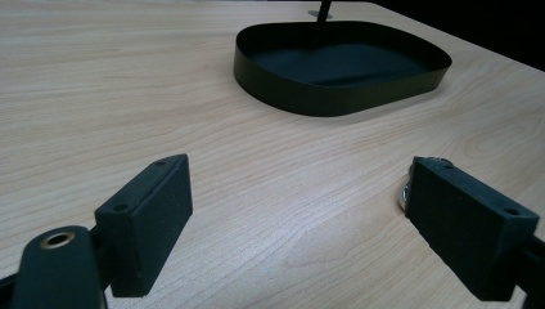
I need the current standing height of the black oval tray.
3.1 centimetres

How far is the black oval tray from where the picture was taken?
34.9 centimetres

